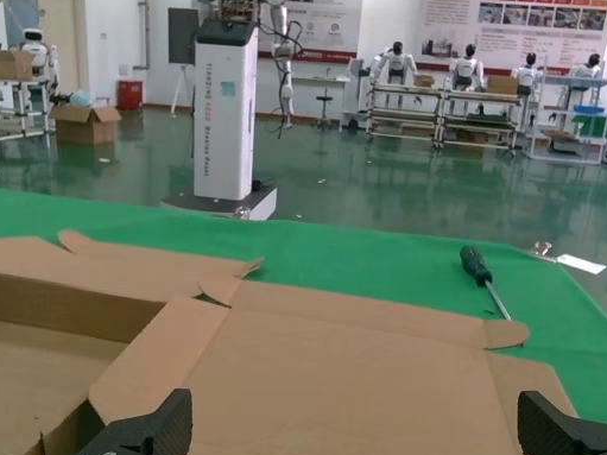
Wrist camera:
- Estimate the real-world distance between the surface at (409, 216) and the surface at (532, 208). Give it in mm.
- ~1225 mm.
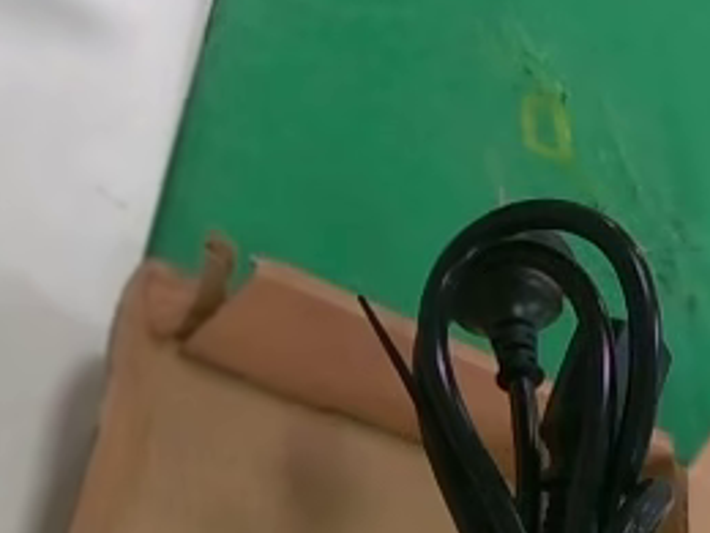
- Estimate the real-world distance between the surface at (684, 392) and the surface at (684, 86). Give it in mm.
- ~221 mm.
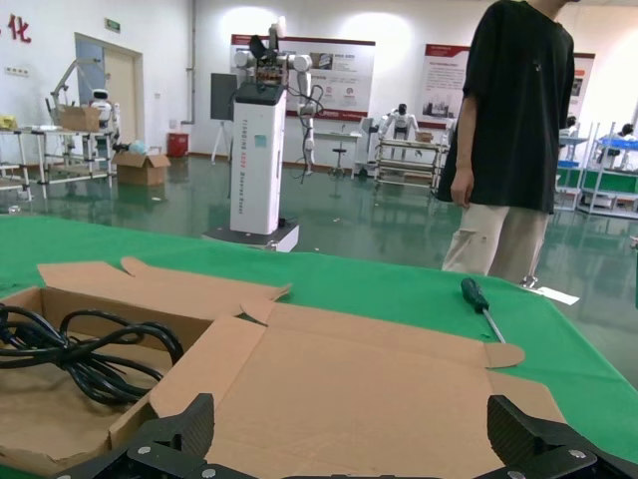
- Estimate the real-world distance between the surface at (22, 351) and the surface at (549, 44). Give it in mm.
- ~1558 mm.
